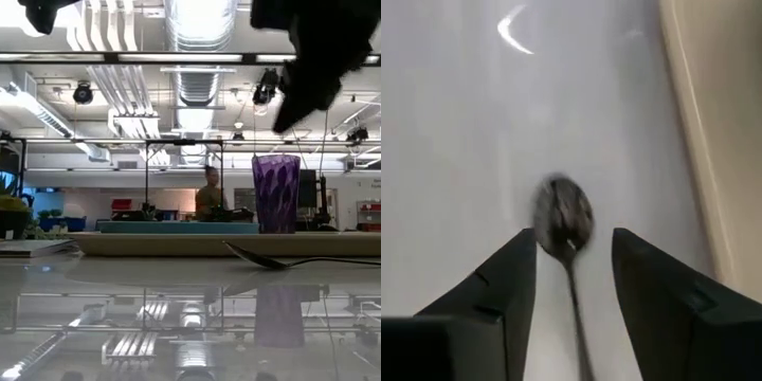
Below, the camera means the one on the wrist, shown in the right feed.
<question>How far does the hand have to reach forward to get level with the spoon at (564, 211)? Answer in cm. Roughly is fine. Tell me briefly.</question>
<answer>Looks like 12 cm.</answer>
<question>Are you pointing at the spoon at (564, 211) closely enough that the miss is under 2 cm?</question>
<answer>No.</answer>
